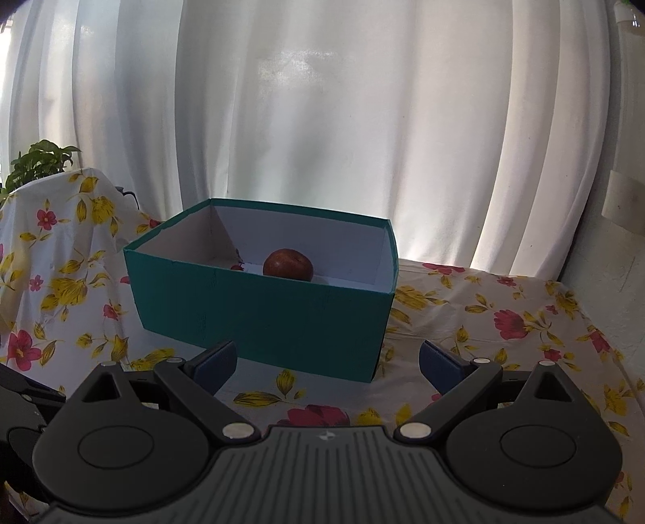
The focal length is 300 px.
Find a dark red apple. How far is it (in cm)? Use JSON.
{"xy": [292, 264], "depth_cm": 39.8}
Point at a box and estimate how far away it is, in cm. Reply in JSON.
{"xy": [325, 324], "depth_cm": 26.3}
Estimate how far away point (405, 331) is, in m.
0.372
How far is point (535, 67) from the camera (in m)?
0.325
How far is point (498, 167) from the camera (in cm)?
43.8
